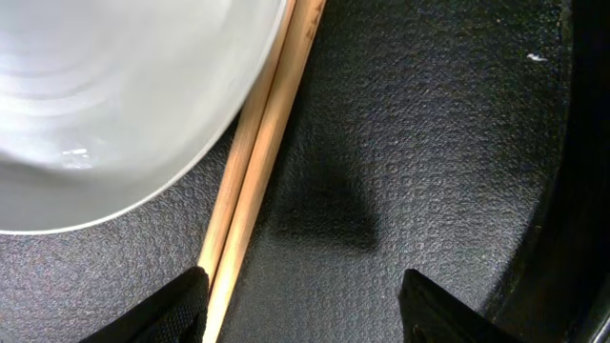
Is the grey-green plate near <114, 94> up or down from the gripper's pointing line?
up

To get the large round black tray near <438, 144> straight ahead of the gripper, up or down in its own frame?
up

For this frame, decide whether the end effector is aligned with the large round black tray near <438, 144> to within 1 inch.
No

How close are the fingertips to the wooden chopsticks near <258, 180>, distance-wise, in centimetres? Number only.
3.7

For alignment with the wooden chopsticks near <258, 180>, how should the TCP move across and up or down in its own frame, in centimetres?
1.5 to the left and 2.4 up

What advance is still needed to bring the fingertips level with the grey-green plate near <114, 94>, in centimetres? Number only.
3.6

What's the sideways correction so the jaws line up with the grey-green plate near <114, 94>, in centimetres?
6.5 to the left

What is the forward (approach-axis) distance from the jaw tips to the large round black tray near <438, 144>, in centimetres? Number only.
2.5

